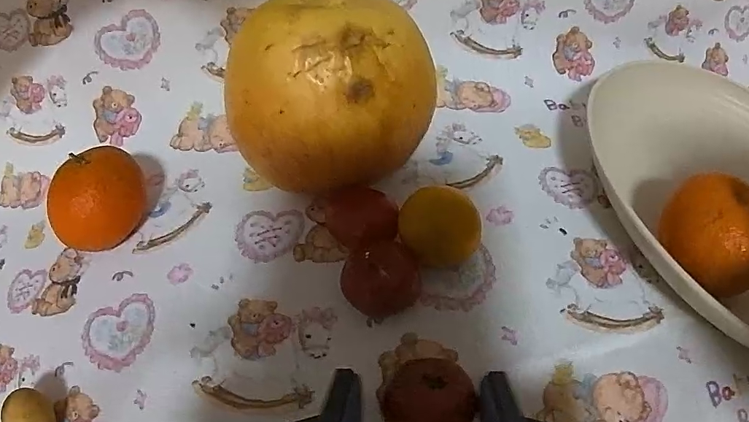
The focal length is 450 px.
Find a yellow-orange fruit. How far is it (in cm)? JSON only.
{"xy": [439, 224], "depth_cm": 15.1}
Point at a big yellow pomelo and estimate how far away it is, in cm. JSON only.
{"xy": [329, 89], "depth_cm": 13.6}
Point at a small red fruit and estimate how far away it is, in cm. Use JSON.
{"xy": [429, 404], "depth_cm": 11.6}
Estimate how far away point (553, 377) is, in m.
0.143
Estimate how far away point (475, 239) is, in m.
0.158
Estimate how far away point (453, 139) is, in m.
0.208
